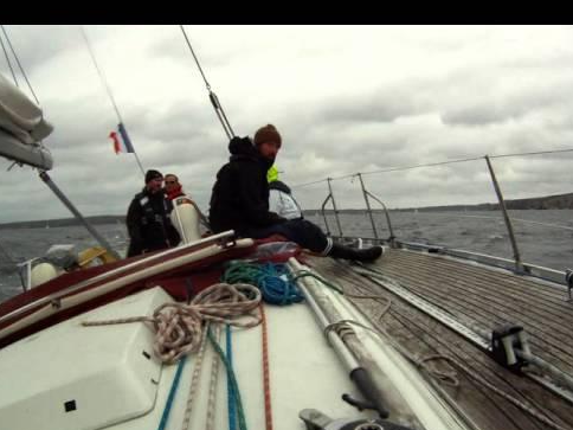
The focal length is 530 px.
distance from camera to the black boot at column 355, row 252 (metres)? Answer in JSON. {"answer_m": 3.76}
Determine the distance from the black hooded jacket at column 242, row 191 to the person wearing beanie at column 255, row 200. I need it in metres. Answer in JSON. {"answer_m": 0.11}
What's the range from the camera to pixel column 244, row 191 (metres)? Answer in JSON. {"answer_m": 3.12}
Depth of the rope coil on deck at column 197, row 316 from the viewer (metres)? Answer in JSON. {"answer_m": 1.88}
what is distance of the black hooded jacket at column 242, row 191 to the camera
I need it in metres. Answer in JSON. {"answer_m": 3.12}
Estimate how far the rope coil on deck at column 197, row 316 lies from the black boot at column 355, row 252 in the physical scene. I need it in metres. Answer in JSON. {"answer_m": 2.02}
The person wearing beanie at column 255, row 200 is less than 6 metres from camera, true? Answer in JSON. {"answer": true}
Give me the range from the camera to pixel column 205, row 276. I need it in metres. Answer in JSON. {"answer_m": 2.45}
